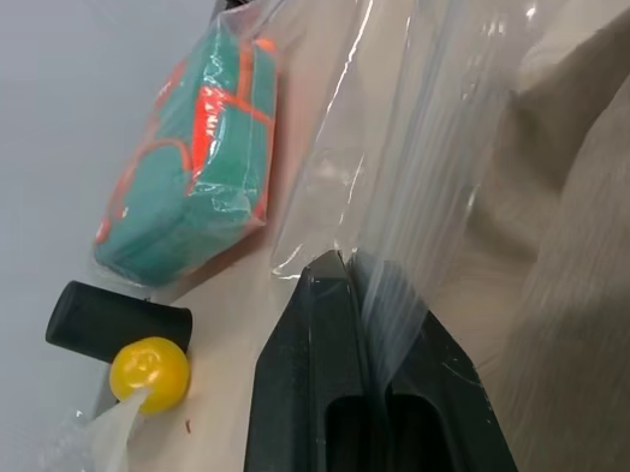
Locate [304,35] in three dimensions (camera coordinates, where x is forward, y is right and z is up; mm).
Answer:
(516, -12, 219)

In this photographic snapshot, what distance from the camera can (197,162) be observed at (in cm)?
35.2

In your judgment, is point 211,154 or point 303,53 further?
point 303,53

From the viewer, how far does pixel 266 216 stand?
0.372m

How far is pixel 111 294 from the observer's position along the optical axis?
421 millimetres

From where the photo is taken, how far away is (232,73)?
421 millimetres

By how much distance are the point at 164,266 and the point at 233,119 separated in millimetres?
141

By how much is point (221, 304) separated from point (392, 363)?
35.6 centimetres

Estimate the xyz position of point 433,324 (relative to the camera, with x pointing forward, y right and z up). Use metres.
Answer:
(0.069, 0.017, -0.013)

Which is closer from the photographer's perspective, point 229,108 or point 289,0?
point 229,108

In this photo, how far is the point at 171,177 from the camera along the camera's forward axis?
1.181 ft

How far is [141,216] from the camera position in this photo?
0.374m

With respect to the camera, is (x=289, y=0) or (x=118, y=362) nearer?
(x=118, y=362)

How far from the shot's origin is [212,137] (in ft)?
1.204

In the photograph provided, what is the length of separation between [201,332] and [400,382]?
37.8 centimetres

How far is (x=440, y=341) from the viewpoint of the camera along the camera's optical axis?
0.067 metres

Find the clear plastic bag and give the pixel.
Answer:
(427, 113)

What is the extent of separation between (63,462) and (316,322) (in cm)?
37.5
